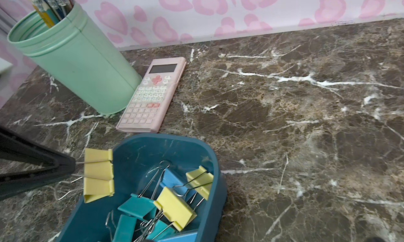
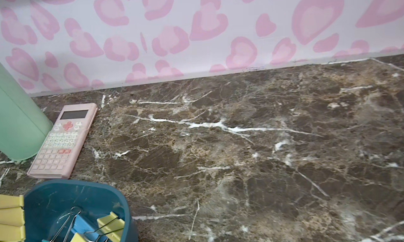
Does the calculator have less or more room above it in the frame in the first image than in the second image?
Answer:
Less.
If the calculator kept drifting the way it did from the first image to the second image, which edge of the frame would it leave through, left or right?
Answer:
Left.
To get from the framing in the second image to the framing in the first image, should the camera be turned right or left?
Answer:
Left.
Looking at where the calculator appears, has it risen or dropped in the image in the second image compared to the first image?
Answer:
Dropped.
